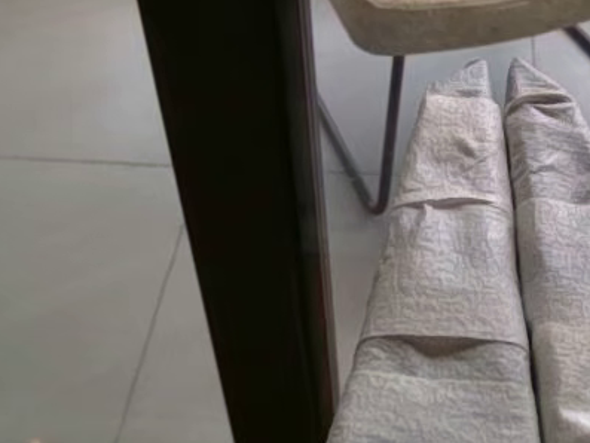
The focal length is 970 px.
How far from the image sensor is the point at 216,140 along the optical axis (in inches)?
26.82

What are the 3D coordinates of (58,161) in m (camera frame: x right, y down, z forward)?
(-0.397, -0.100, 1.730)

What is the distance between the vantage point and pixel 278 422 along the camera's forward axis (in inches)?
36.85

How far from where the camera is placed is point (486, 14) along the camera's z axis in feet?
4.404

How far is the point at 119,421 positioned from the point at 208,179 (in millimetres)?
772

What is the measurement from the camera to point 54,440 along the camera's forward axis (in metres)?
1.383

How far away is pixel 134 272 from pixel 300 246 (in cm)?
84.3

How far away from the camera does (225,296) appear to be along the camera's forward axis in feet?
2.636

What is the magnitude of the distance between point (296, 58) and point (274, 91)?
0.026 metres

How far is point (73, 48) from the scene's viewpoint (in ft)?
6.312

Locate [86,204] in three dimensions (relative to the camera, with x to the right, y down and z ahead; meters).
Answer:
(-0.336, -0.025, 1.664)

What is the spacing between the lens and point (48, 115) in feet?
5.944

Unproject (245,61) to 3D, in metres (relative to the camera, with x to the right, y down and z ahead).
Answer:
(-0.030, -0.100, 0.630)

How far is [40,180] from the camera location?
67.24 inches

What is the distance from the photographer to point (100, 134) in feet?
5.795
